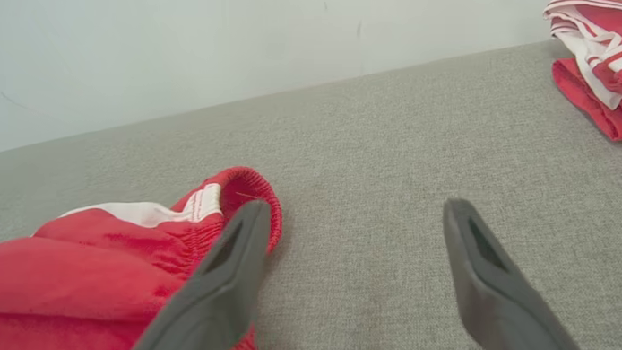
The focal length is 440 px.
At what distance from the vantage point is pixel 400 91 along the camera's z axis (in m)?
0.338

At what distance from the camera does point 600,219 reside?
180 millimetres

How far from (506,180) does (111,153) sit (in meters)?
0.329

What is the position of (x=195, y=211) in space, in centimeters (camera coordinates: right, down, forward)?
(-5.2, 1.7, 21.3)

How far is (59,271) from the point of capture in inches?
7.00

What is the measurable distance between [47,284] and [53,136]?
0.636 meters

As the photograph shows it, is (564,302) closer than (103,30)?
Yes

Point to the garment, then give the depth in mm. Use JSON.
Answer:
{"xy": [23, 330], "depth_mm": 178}

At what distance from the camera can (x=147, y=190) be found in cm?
32.3

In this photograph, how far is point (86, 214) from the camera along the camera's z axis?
233mm

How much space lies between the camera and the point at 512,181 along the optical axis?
0.704ft

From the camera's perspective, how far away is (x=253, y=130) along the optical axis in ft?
1.170

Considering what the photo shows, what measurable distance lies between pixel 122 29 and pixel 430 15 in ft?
1.281

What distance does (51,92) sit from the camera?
68.0 cm

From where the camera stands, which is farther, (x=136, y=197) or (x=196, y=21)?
(x=196, y=21)

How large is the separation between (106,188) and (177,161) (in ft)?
0.179

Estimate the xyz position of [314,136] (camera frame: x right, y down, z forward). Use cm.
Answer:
(0.3, -2.7, 31.3)

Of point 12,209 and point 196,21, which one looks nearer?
point 12,209
